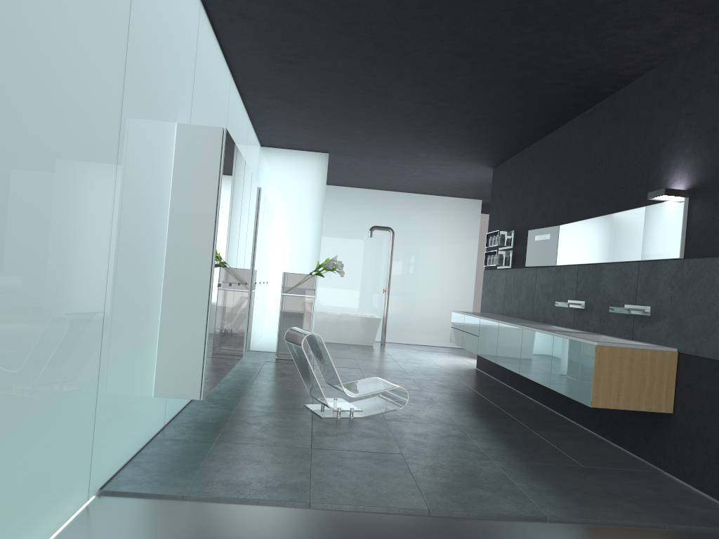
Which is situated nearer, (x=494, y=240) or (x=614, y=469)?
(x=614, y=469)

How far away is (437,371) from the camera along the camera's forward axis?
1082cm

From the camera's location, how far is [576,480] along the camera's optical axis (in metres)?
4.94

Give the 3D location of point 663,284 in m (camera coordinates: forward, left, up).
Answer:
(5.64, -2.76, -0.01)

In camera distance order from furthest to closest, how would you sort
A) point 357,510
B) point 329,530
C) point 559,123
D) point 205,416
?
point 559,123 > point 205,416 > point 357,510 > point 329,530

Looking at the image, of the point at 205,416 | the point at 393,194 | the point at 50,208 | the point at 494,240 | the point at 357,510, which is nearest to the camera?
the point at 50,208

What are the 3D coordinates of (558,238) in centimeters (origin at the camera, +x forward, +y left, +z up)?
(819, -262, 58)

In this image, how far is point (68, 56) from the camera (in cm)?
287

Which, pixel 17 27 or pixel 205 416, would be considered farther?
pixel 205 416

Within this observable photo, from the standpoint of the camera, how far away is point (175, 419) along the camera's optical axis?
228 inches

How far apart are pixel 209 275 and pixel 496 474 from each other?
2784 millimetres

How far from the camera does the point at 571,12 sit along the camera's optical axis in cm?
514

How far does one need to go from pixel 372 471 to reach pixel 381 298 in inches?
428

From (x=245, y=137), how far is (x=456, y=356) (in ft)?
22.6

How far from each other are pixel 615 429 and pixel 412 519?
3.36m

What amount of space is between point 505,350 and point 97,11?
234 inches

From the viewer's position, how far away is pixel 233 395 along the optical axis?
717 cm

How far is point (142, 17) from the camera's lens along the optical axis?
3914mm

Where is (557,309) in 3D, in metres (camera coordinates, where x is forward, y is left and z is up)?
(8.04, -2.56, -0.35)

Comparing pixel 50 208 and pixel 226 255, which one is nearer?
pixel 50 208

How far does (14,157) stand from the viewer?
245 centimetres

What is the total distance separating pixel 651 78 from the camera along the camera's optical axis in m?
6.22

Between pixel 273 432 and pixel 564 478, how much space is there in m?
2.51
